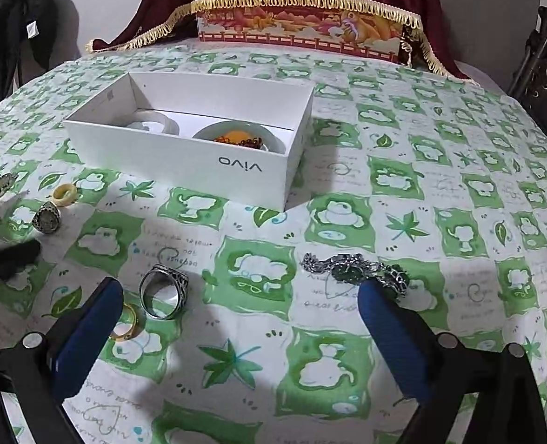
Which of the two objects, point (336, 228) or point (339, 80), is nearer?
point (336, 228)

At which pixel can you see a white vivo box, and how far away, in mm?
(168,150), 166 mm

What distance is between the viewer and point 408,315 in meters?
0.083

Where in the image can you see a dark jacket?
[5, 32]

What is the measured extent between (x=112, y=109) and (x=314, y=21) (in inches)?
15.27

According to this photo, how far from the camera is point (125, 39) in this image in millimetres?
469

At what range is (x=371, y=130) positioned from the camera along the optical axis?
246mm

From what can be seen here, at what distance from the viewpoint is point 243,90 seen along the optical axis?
219 mm

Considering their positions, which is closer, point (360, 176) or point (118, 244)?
point (118, 244)

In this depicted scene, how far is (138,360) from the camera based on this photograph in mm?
113

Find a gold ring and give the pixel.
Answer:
(125, 323)

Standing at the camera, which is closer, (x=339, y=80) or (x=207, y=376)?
(x=207, y=376)

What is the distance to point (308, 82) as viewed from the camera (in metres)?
0.312

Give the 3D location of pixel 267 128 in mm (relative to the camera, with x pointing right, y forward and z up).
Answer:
(-4, 239, 82)

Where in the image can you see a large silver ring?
[164, 291]

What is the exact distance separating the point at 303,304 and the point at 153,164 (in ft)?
0.435

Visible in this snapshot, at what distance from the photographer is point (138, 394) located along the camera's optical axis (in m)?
0.102

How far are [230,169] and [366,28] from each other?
429 mm

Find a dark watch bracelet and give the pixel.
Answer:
[354,269]

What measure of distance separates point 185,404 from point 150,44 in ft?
2.098

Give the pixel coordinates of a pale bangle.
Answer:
[154,122]

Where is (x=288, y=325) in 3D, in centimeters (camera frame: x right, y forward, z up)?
(0.8, 13.3, -5.0)

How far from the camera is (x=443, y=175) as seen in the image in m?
0.212
